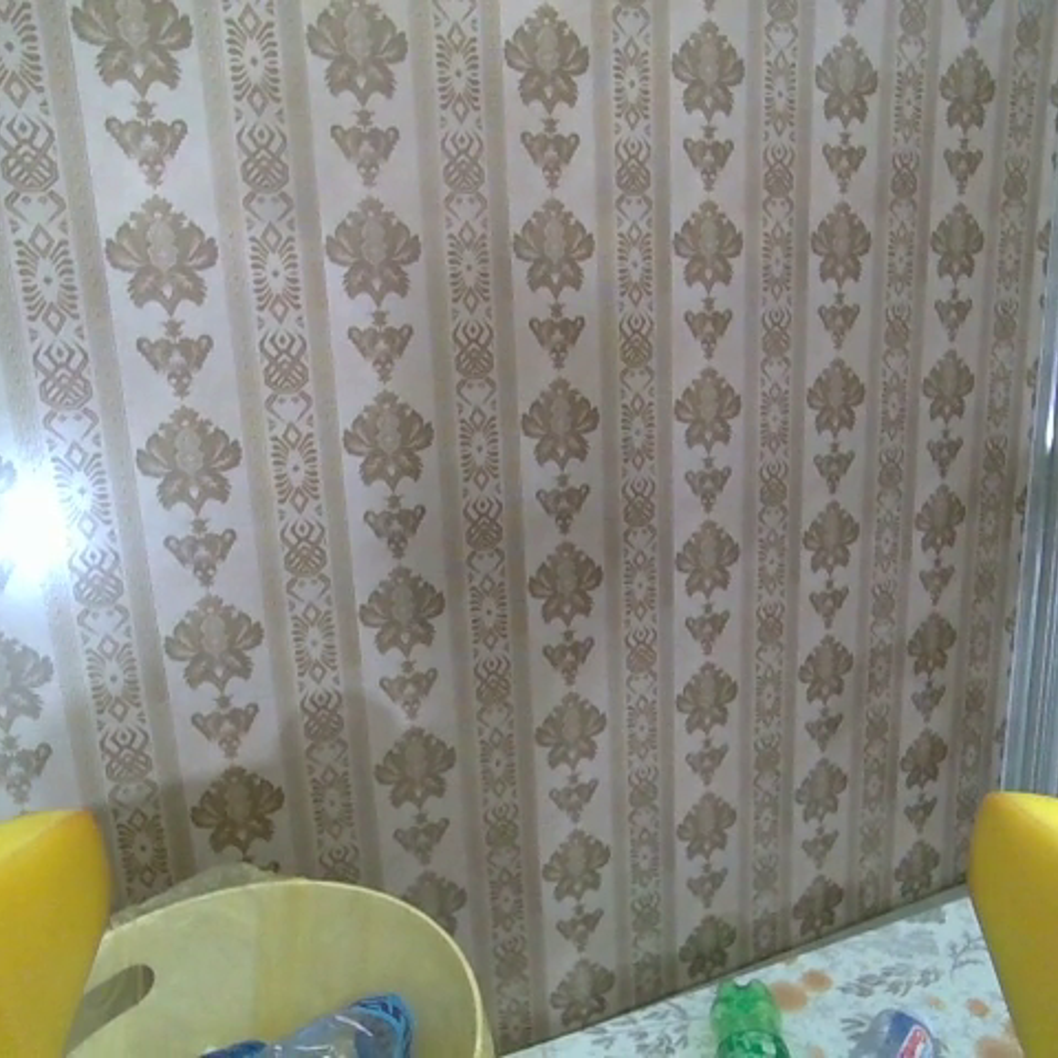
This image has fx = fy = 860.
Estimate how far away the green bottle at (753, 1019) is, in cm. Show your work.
Physical span ≈ 5.8 cm
Edge pixels: (710, 1019), (779, 1019)
Apparent span = 779 - 710 = 69 px
Depth = focal length × physical span / apparent span = 860 × 5.8 / 69 = 72.3 cm
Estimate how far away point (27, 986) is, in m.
0.081
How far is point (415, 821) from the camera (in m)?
0.715
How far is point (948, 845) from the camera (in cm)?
98.1
